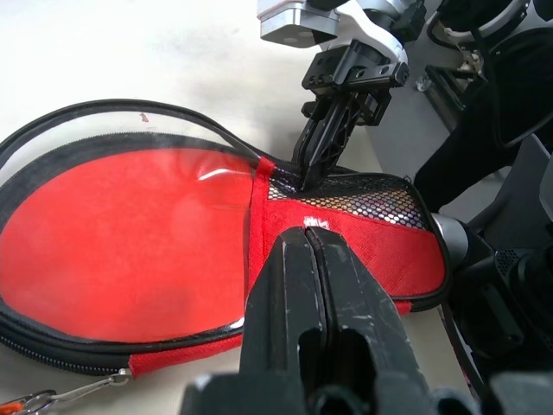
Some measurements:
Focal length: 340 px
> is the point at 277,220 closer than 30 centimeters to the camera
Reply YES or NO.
YES
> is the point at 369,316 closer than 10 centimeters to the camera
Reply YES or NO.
YES
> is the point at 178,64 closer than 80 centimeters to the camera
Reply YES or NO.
YES
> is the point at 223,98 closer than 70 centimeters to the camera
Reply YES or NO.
YES
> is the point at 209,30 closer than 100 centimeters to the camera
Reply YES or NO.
YES
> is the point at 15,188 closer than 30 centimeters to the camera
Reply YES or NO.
YES
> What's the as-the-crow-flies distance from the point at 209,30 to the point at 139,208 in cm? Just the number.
33
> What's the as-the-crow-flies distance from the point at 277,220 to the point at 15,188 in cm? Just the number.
16
